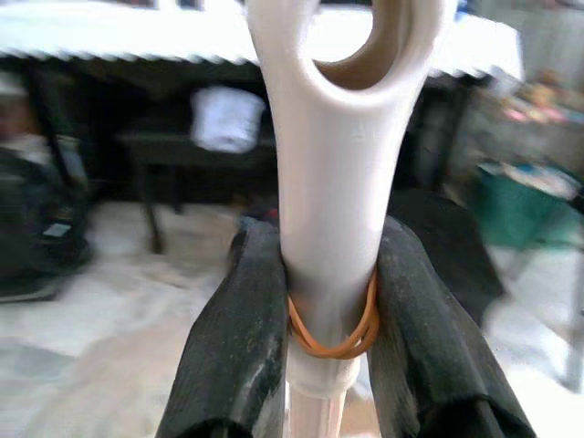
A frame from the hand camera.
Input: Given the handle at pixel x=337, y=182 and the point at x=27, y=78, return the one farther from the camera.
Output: The point at x=27, y=78 is the more distant one.
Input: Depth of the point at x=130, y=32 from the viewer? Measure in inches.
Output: The camera is 36.9 in from the point at x=130, y=32.
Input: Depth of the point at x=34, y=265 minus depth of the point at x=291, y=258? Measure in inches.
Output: About 36.2 in.
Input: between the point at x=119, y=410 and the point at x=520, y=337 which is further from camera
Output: Farther: the point at x=520, y=337
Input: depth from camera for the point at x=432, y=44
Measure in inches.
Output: 2.3 in, roughly.
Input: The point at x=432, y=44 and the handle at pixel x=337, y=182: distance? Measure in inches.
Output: The distance is about 1.0 in.
